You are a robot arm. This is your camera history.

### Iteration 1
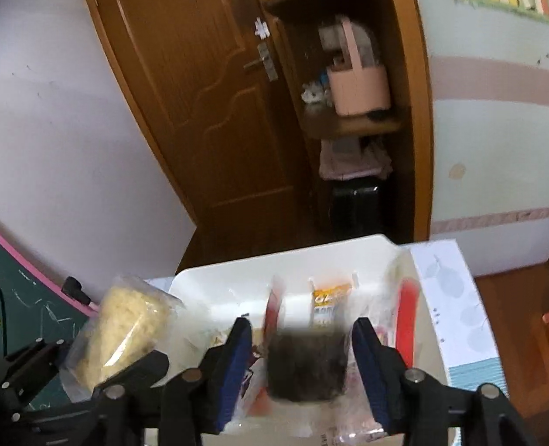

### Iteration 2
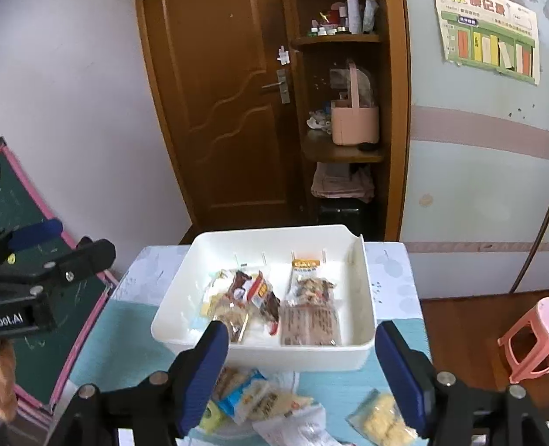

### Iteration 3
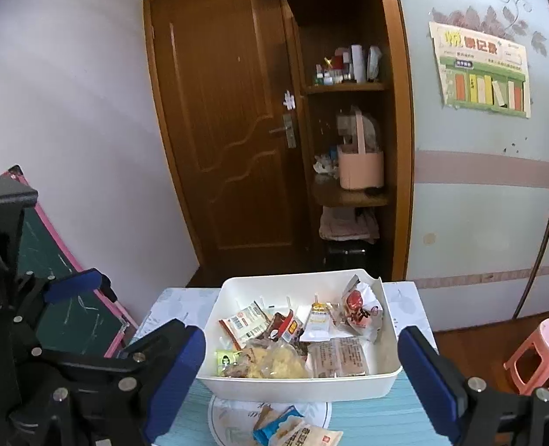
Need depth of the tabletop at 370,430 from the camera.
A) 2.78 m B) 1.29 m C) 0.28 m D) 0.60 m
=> C)
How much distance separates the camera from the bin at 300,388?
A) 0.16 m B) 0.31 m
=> B)
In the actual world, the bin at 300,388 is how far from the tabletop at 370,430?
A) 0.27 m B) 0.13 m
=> B)
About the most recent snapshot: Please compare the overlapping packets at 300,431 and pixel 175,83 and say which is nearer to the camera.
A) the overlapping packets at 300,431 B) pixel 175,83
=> A)
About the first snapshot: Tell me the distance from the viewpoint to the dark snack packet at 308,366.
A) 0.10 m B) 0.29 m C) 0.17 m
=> A)
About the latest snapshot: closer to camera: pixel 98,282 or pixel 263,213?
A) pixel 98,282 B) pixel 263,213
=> A)
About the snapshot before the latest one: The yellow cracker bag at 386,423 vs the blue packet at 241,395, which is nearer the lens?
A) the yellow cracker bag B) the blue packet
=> A)
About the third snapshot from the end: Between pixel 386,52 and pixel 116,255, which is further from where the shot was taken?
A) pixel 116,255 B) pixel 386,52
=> A)
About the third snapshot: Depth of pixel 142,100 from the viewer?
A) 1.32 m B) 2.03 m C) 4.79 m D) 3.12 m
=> A)
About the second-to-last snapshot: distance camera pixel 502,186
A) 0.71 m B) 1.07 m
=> A)
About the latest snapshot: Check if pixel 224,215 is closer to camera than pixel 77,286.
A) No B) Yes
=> A)
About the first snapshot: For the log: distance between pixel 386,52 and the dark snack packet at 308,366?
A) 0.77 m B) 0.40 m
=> A)
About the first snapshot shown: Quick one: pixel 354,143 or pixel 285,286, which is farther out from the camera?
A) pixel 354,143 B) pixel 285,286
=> A)
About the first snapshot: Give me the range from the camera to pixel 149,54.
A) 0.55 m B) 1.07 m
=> B)
